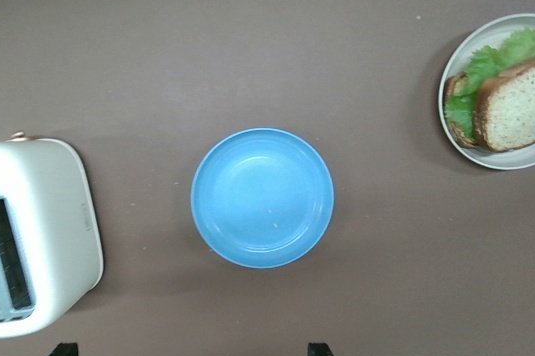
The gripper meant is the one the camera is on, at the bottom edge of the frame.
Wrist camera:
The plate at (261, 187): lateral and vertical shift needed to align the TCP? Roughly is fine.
Depth aside, aligning with the plate at (261, 187) needs a move of 7 cm right and 5 cm up.
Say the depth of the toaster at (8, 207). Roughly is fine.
The toaster at (8, 207) is at a depth of 42 cm.
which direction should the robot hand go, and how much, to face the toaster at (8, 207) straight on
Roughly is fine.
Getting the TCP in line with the toaster at (8, 207) takes 22 cm left and 4 cm up.
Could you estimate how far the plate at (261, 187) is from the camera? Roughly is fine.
The depth at the plate at (261, 187) is 55 cm.
